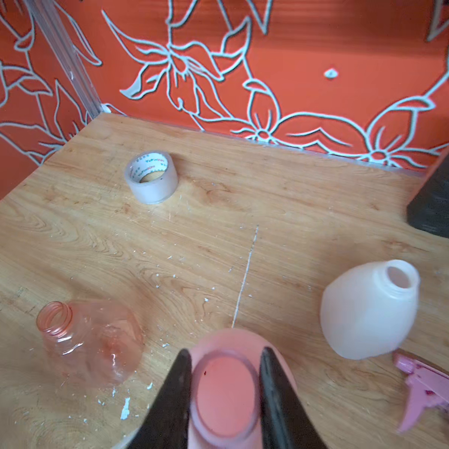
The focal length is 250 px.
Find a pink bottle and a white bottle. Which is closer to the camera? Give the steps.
Pink bottle: at (225, 424), depth ≈ 7.3 cm
White bottle: at (370, 300), depth ≈ 21.8 cm
Compare the depths: 7.3 < 21.8
Closer to the camera: pink bottle
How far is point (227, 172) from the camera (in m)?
0.507
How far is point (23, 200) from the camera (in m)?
0.532
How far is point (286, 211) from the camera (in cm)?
43.4
